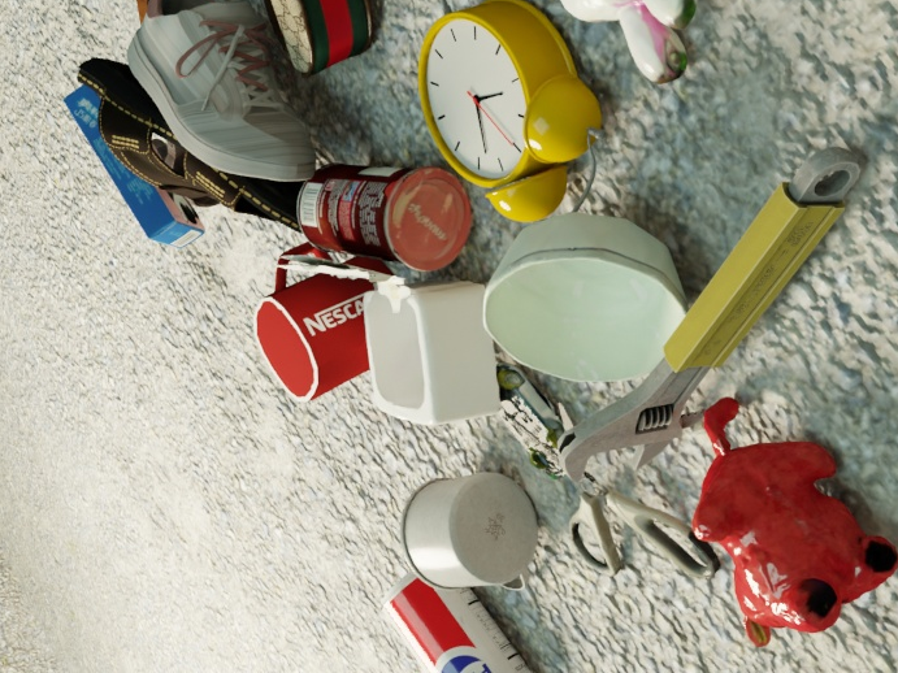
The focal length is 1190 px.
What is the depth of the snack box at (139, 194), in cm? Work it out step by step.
Edge pixels: (73, 92), (187, 244)
Physical size across the view ≈ 17.1 cm
Size in pixels = √((187 - 73)² + (244 - 92)²) = 190 px
Distance from the camera = focal length × physical size / size in pixels = 1190 × 17.1 / 190 = 107.1 cm
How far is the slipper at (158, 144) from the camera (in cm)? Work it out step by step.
Edge pixels: (77, 77), (299, 228)
Physical size across the view ≈ 21.9 cm
Size in pixels = √((299 - 77)² + (228 - 77)²) = 268 px
Distance from the camera = focal length × physical size / size in pixels = 1190 × 21.9 / 268 = 97.2 cm
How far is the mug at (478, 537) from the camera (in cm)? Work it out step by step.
Edge pixels: (402, 530), (538, 530)
Physical size across the view ≈ 10.2 cm
Size in pixels = 538 - 402 = 136 px
Distance from the camera = focal length × physical size / size in pixels = 1190 × 10.2 / 136 = 89.2 cm
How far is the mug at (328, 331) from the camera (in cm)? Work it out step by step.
Edge pixels: (307, 243), (307, 401)
Physical size across the view ≈ 12.5 cm
Size in pixels = 401 - 243 = 158 px
Distance from the camera = focal length × physical size / size in pixels = 1190 × 12.5 / 158 = 94.1 cm
